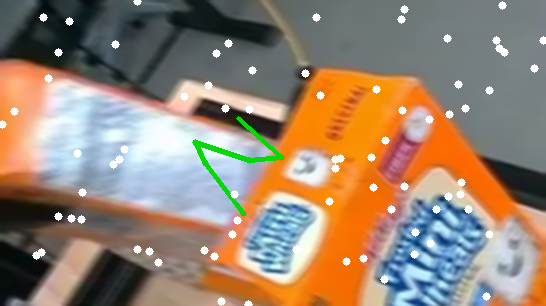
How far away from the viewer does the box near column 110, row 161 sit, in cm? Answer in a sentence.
From the viewpoint of this photo, the box near column 110, row 161 is 22.9 cm away.
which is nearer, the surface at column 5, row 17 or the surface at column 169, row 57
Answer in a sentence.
Between the surface at column 5, row 17 and the surface at column 169, row 57, the one closer to the camera is the surface at column 5, row 17.
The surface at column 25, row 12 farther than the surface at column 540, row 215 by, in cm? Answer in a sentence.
The depth of the surface at column 25, row 12 exceeds that of the surface at column 540, row 215 by 74.2 cm.
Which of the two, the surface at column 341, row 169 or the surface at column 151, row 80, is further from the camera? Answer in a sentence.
Between the surface at column 151, row 80 and the surface at column 341, row 169, the one that lies farther from the camera is the surface at column 151, row 80.
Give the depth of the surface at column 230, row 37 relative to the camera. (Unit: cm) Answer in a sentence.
The distance from the camera to the surface at column 230, row 37 is 280.1 cm.
